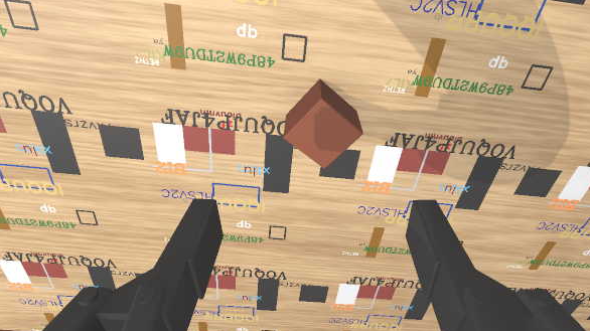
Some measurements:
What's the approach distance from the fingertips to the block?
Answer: 13.6 centimeters.
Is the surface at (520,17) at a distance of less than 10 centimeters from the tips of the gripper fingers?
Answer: No.
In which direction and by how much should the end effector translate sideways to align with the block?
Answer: Right by 0.6 centimeters.
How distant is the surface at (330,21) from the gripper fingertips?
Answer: 18.6 centimeters.
